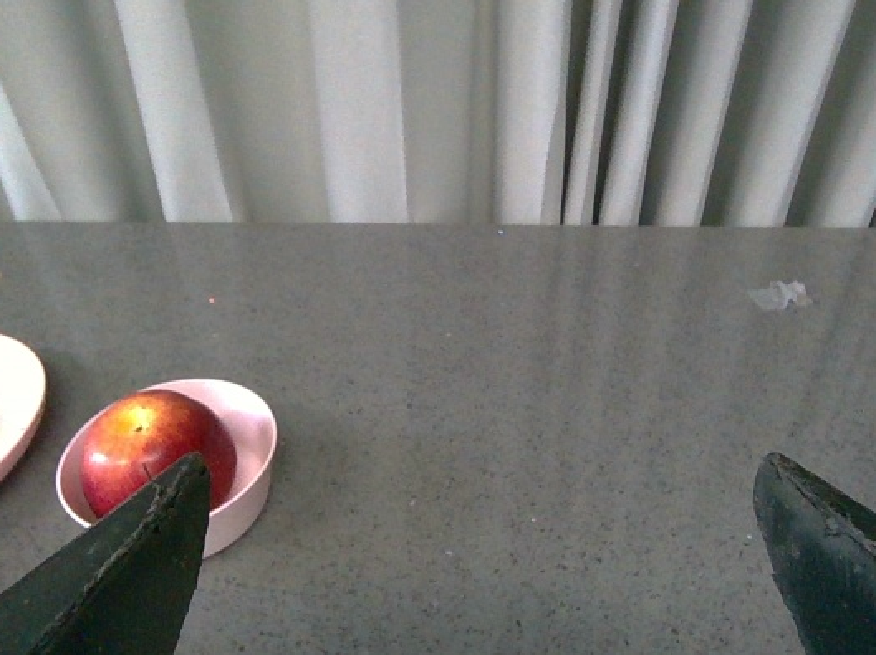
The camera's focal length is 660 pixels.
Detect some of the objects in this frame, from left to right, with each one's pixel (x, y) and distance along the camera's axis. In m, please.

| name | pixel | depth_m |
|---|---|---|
| red apple | [143, 432] | 0.335 |
| light pink plate | [249, 420] | 0.409 |

